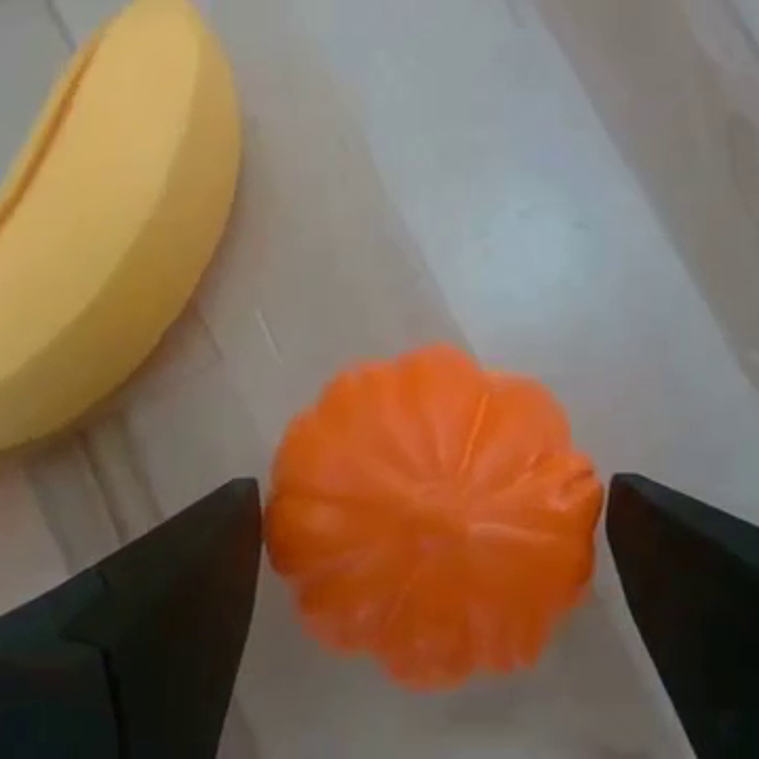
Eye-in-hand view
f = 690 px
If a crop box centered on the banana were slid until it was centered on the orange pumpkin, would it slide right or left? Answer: right
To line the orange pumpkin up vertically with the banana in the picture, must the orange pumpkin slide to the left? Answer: yes
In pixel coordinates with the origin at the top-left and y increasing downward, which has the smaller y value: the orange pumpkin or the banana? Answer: the banana
